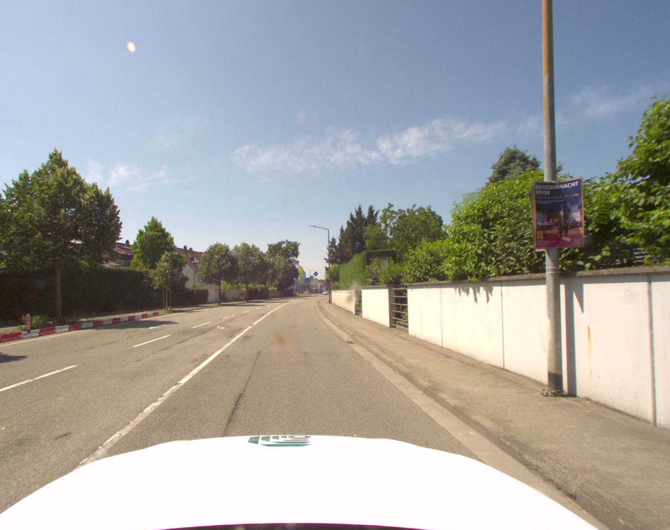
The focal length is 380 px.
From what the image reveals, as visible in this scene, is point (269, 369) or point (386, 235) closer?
point (269, 369)

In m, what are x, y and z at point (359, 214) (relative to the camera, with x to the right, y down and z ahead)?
(3.42, -7.93, 64.20)

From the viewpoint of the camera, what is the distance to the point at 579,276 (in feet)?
17.7

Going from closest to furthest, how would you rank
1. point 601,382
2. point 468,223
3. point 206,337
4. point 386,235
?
point 601,382
point 468,223
point 206,337
point 386,235

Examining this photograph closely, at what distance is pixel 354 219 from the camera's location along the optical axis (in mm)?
64820

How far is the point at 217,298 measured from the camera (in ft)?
172

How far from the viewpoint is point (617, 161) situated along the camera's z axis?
15.5ft

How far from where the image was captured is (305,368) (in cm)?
743

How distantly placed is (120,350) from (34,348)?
2947 mm

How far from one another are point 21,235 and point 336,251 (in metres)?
49.3

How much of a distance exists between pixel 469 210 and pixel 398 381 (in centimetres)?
352

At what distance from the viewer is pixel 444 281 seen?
9.44m

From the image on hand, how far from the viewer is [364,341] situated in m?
10.9

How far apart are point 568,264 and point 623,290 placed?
4.42ft

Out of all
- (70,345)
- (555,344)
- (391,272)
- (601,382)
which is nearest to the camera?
(601,382)

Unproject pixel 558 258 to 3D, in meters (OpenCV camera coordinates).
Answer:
(3.16, -0.07, 6.21)

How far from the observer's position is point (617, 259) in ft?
19.2

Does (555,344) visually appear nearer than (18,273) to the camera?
Yes

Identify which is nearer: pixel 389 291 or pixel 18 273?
pixel 389 291

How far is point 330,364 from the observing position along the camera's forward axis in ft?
26.2

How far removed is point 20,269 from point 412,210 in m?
47.8

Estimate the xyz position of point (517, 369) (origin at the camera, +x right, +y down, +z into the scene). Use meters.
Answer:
(2.86, 1.69, 6.64)

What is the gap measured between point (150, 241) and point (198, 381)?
36.3m
